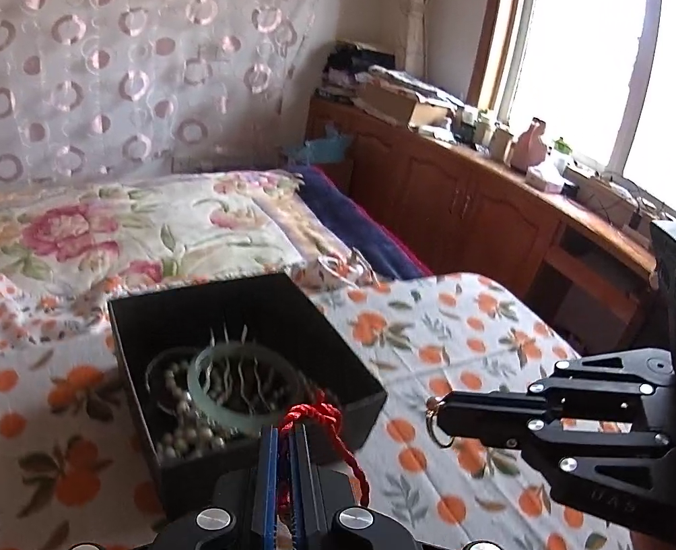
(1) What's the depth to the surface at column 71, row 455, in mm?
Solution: 185 mm
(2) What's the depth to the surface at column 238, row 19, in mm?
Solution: 1707 mm
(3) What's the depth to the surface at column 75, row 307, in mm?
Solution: 641 mm
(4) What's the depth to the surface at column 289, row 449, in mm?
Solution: 104 mm
